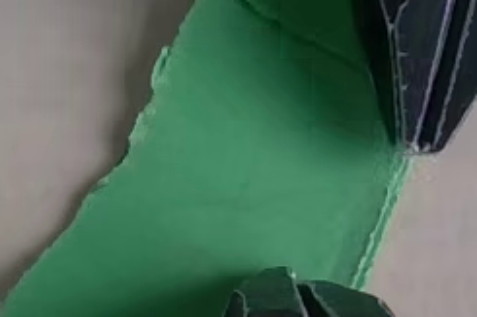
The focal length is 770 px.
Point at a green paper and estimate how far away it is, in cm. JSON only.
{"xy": [259, 164], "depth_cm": 11.4}
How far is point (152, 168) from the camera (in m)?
0.112
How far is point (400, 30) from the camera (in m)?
0.100
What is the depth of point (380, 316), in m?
0.086
